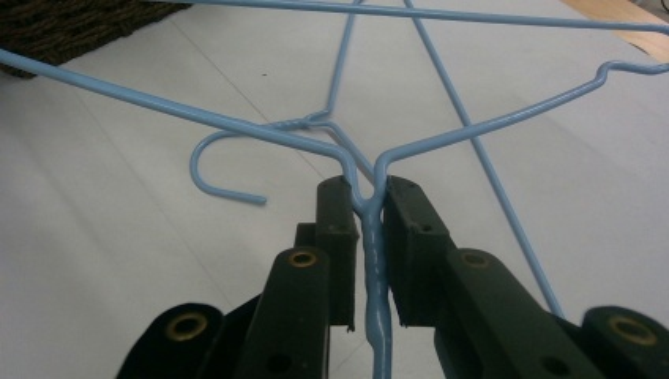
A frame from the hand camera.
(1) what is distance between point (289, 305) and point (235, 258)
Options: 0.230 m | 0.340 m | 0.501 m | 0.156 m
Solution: 0.156 m
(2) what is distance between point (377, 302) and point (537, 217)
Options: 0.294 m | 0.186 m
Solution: 0.186 m
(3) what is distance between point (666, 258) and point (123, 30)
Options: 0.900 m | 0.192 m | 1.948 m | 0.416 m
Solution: 0.416 m
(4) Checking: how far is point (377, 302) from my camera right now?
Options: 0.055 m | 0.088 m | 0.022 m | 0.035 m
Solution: 0.088 m
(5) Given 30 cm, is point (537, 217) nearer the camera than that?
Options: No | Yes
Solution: Yes
